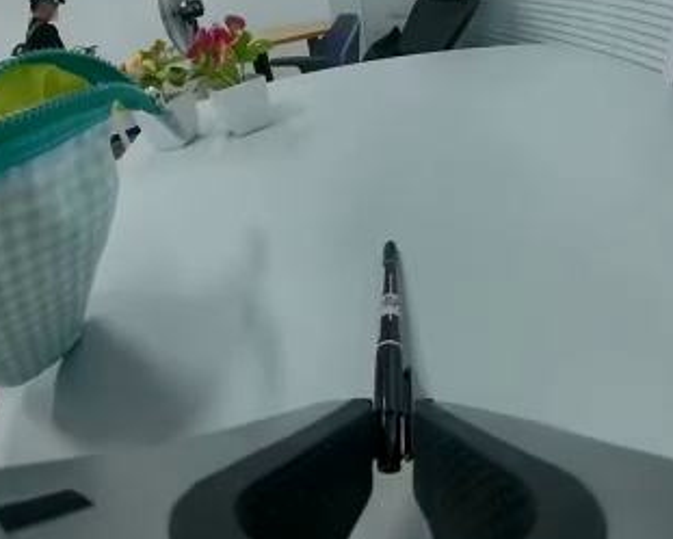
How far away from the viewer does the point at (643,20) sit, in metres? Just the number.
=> 0.369
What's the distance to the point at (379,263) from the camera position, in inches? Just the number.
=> 8.1
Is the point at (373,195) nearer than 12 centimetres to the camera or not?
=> no
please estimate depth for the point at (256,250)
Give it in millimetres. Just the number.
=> 240
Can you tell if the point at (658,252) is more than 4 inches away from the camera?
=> yes
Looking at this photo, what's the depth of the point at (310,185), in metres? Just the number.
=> 0.291
